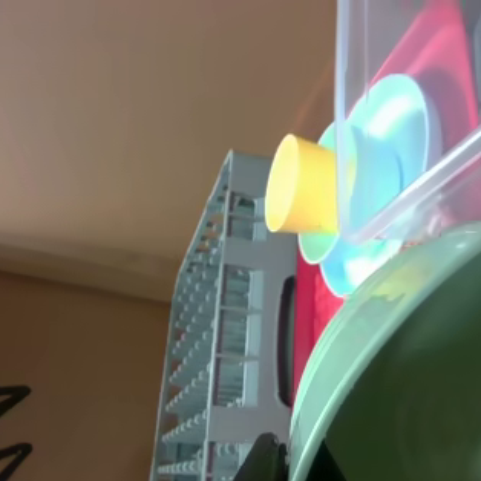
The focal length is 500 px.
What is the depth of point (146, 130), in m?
0.783
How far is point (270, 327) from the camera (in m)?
0.531
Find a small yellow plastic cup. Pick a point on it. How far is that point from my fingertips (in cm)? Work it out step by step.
Where the fingertips would meet: pixel (288, 457), depth ≈ 9.5 cm
Small yellow plastic cup: pixel (299, 204), depth ≈ 36.0 cm
Forward = object depth − fingertip depth = 36.0 − 9.5 = 26.5 cm
Right of the fingertips ≈ 0.7 cm
Down from the fingertips ≈ -8.5 cm
Straight-line distance = √(forward² + right² + down²) = √(26.5² + 0.7² + (-8.5)²) = 27.8 cm
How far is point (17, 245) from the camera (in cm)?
119.0
